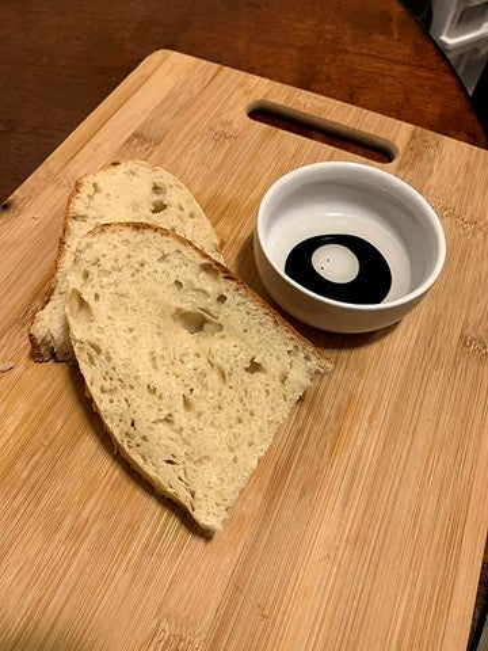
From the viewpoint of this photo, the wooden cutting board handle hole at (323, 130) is fifty-seven centimetres away.
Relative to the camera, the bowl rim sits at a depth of fifty centimetres.
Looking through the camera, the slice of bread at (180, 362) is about forty-five centimetres away.
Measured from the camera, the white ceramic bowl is forty-eight centimetres away.
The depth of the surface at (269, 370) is forty-five centimetres.
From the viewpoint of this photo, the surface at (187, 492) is forty-two centimetres away.
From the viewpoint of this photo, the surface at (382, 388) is forty-six centimetres away.
